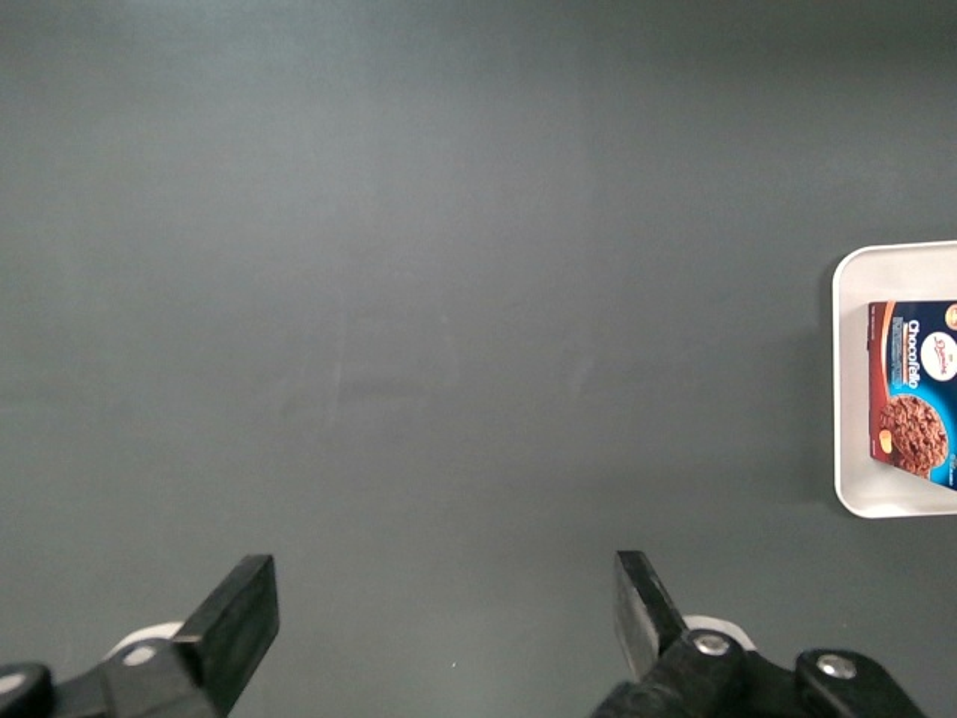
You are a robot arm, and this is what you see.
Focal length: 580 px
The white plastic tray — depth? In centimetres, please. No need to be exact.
58
